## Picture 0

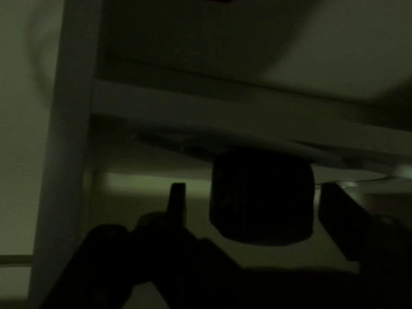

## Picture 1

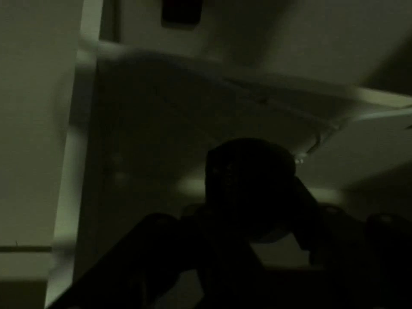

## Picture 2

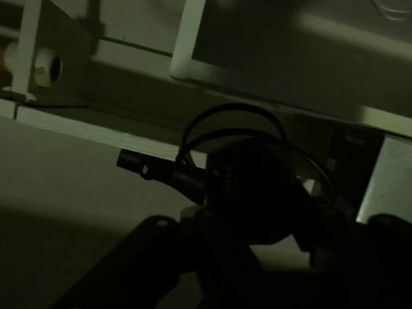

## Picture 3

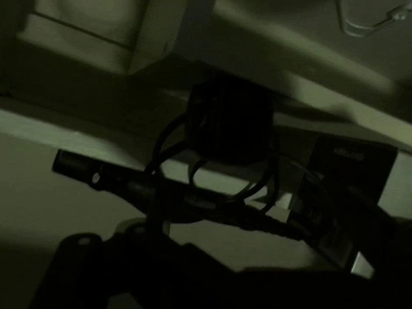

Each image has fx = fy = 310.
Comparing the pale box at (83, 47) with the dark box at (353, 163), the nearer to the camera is the dark box.
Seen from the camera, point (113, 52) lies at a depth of 0.518 m.
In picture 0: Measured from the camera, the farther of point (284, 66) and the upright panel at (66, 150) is point (284, 66).
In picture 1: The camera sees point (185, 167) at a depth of 0.505 m.
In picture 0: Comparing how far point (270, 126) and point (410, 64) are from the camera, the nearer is point (270, 126).
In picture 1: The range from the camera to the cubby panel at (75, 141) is 0.192 m.
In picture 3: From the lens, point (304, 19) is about 0.526 m away.
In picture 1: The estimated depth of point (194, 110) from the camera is 0.300 m.
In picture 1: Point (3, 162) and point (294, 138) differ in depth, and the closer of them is point (294, 138).
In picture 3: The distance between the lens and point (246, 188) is 0.333 m.
